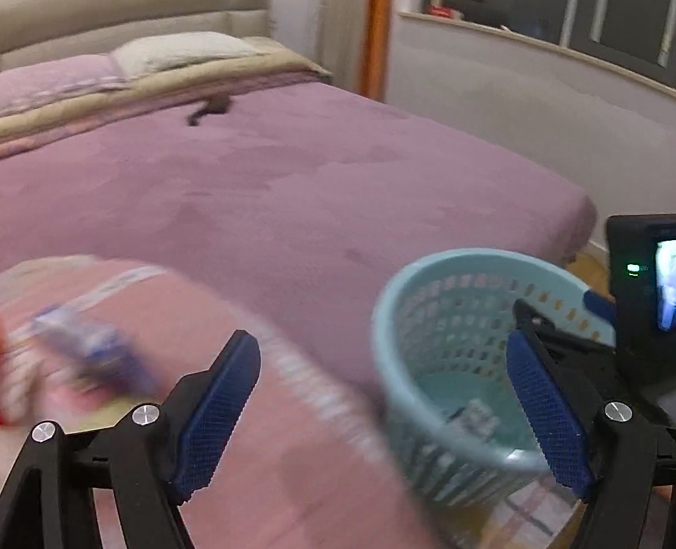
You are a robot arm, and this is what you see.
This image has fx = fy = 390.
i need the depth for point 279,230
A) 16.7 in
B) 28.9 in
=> B
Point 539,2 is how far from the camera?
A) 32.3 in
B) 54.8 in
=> B
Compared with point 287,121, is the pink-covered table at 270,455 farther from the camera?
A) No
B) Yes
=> A
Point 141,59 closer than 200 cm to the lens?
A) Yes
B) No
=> A
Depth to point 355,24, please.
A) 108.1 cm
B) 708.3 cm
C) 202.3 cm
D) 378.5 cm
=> C
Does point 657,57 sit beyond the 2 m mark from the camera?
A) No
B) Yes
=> A
